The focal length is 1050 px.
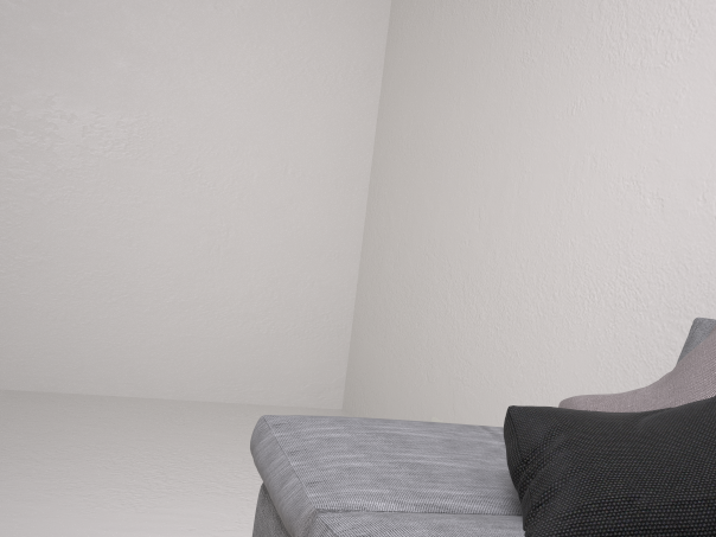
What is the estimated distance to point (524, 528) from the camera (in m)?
1.41

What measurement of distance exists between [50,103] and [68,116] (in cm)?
9

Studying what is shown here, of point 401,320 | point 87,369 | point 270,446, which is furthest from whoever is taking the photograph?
point 87,369

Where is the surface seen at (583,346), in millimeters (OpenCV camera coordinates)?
(675, 234, 3099)

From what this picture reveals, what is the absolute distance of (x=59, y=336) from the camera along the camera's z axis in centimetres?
495

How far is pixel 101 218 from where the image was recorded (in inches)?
196

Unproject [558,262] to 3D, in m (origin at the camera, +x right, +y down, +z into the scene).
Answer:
(0.64, -0.02, 3.30)

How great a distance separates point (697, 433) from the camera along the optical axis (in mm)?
1475

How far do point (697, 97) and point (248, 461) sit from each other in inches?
83.2

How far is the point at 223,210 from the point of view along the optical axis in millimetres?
5128

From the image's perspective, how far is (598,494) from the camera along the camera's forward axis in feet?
4.43

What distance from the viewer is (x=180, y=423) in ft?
14.8

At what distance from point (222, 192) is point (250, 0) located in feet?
3.06

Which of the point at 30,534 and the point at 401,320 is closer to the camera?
the point at 30,534

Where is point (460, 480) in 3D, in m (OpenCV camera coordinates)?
(0.17, 0.34, 1.68)

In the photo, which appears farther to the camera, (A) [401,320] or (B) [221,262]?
(B) [221,262]

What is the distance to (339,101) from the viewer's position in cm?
526

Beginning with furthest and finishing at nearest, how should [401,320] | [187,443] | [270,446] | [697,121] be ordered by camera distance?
[401,320]
[187,443]
[697,121]
[270,446]

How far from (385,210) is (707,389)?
11.1 ft

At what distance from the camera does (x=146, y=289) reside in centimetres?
504

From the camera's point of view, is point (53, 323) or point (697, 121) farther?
point (53, 323)

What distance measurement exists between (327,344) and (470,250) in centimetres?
150

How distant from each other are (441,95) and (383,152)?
74cm
